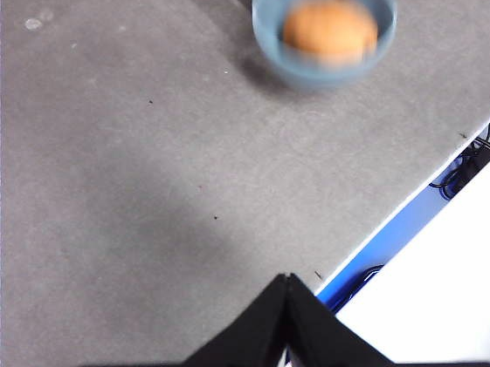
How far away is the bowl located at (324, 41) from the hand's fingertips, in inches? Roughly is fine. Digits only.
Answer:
12
